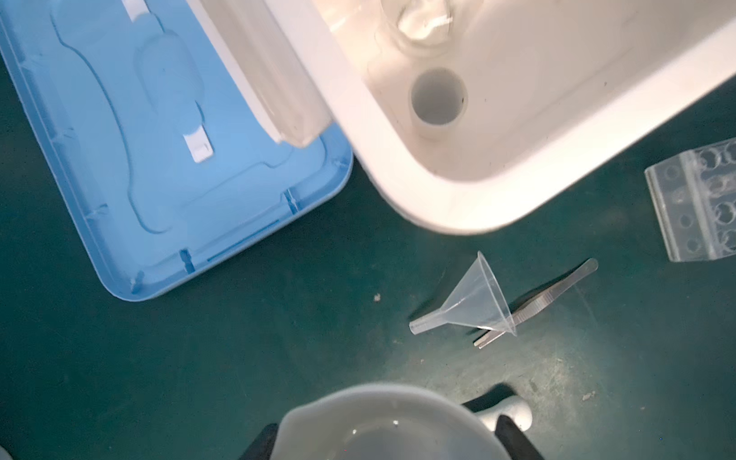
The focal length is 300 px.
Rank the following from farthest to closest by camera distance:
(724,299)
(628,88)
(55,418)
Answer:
(55,418) > (724,299) > (628,88)

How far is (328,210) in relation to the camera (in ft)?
0.880

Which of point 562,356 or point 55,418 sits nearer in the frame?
point 562,356

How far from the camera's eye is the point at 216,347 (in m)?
0.271

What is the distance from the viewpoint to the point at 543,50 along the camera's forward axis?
0.255 metres

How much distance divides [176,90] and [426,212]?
29.6cm

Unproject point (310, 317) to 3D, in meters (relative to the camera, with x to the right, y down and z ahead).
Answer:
(-0.049, 0.072, 0.263)

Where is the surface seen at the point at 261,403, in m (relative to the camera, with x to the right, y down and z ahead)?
(-0.092, 0.141, 0.262)

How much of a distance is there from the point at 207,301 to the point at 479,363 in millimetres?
241

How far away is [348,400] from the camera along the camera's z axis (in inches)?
3.51

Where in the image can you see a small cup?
(439, 97)

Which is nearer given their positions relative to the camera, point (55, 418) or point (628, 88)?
point (628, 88)

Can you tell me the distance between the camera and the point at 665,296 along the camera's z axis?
230mm

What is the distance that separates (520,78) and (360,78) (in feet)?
0.719

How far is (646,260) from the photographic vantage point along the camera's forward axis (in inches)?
9.22

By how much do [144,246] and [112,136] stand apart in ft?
0.324

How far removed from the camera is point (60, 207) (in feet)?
0.980

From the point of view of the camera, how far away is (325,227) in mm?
267
